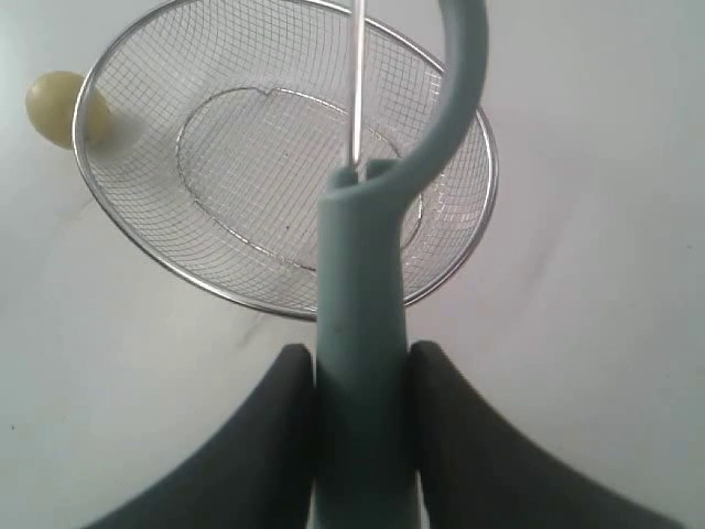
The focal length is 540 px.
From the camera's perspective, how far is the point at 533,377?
34.8 centimetres

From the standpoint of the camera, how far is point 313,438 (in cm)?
11.0

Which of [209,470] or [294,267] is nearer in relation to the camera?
[209,470]

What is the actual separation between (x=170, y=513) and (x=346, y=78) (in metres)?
0.409

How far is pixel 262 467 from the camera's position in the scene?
0.073 m

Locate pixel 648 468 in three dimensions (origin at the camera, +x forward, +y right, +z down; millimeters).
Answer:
(321, 174, 134)

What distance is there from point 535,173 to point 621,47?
0.127 metres

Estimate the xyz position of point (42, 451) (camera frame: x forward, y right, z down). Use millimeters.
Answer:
(378, -213, 145)

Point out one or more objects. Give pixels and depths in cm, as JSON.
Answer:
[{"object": "peeler", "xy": [366, 332], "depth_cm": 11.0}, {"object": "basket", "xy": [165, 262], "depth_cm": 33.9}, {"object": "lemon", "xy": [51, 105], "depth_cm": 41.5}]

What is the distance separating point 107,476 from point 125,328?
9.9 cm

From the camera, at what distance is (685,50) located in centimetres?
41.4

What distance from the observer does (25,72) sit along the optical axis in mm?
504

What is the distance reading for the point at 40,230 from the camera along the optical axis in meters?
0.442

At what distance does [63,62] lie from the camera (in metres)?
0.502

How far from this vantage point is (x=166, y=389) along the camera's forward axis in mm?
381

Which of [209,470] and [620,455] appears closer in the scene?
[209,470]

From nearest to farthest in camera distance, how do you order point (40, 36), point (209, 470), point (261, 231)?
1. point (209, 470)
2. point (261, 231)
3. point (40, 36)

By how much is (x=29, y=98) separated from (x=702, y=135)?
1.635ft
